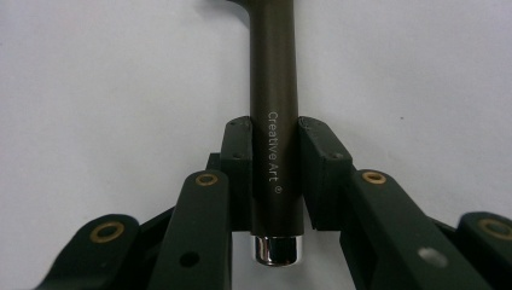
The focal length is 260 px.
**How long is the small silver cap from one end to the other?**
The longest side of the small silver cap is approximately 15mm.

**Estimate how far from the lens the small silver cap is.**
The camera sees the small silver cap at a depth of 77mm.

